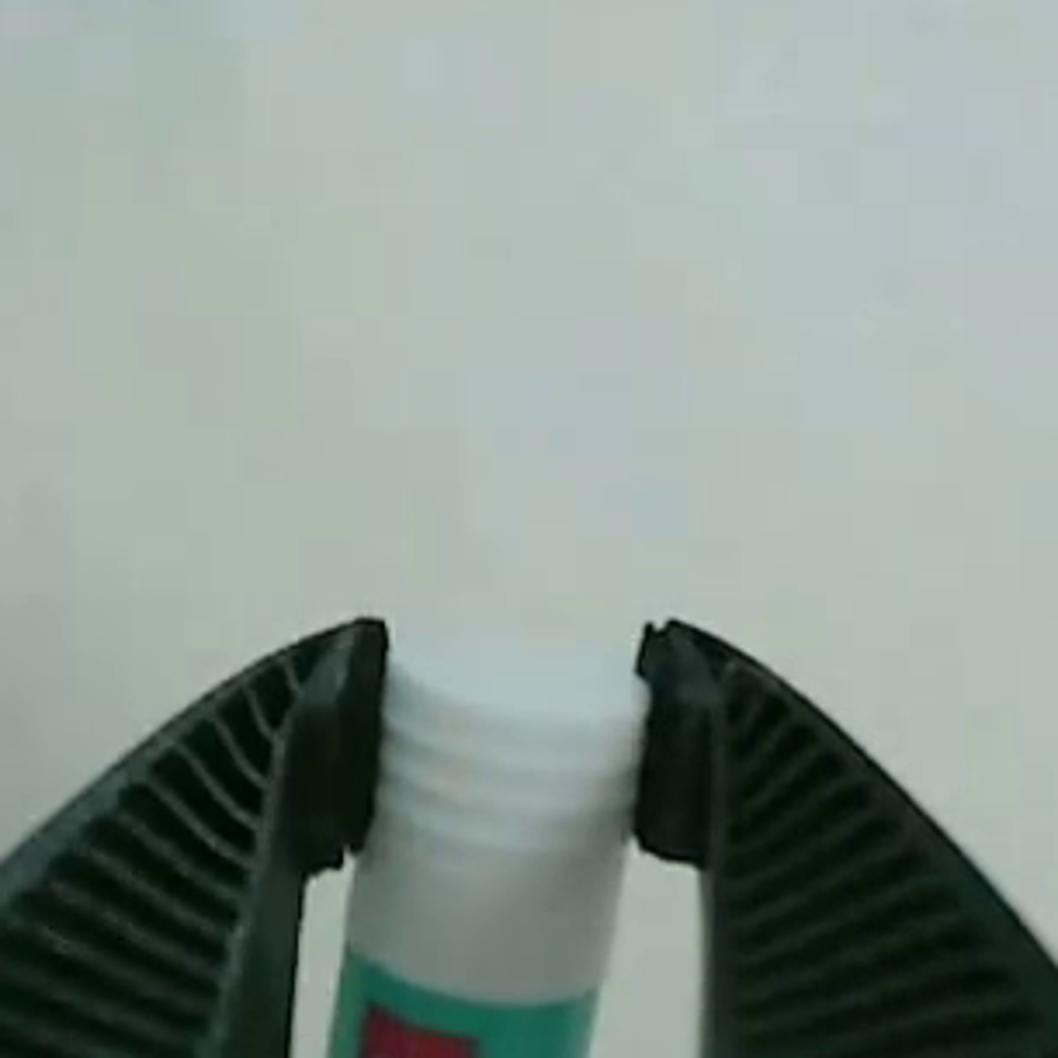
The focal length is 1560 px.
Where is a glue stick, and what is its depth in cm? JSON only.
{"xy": [470, 983], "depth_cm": 12.8}
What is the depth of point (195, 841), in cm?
10.6
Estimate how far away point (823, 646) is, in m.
0.312
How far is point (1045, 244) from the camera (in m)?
0.335
